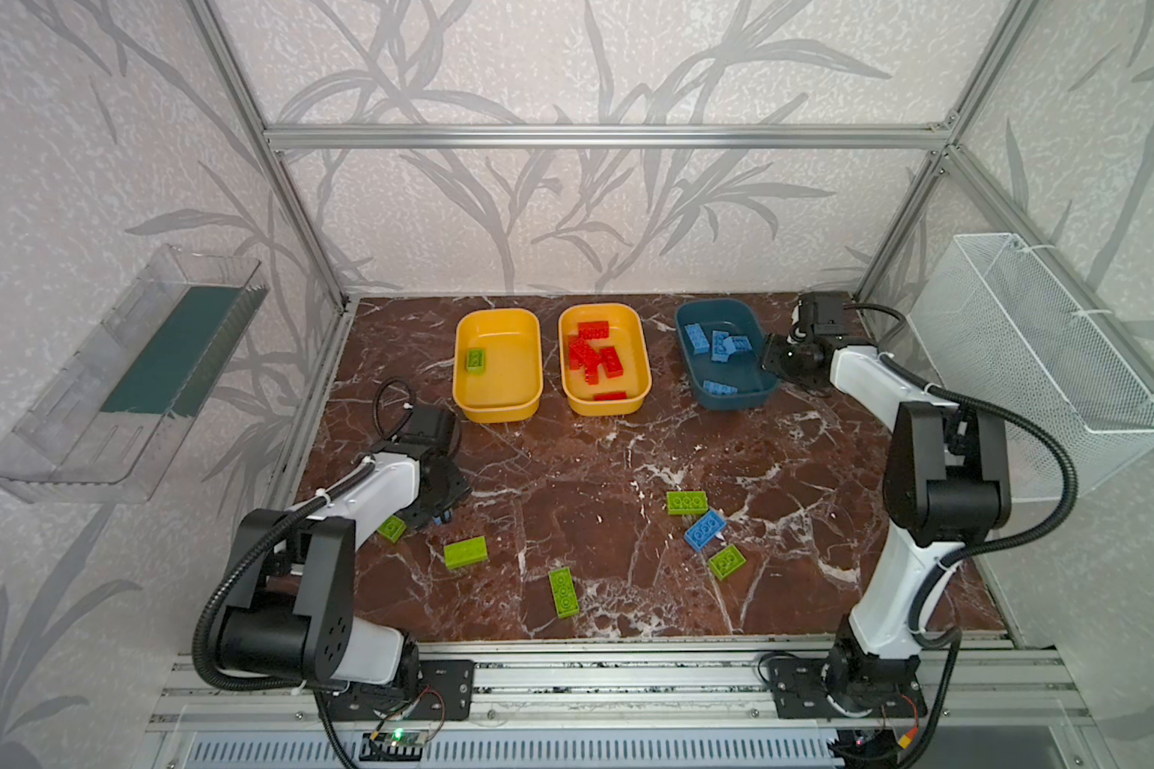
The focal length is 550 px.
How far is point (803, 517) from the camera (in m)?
0.91
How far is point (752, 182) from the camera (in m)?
1.06
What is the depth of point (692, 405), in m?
1.05
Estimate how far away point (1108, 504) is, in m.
0.70
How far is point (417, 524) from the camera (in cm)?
81.4
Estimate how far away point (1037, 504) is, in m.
0.81
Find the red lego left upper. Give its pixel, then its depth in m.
(609, 357), 1.110 m
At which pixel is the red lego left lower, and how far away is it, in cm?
(596, 329), 114.2 cm
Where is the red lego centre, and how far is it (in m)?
(577, 347), 1.072 m
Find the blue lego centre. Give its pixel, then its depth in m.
(704, 530), 0.881 m
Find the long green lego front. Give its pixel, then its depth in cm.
(562, 585), 82.5 cm
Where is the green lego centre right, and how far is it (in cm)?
(678, 502), 90.8 cm
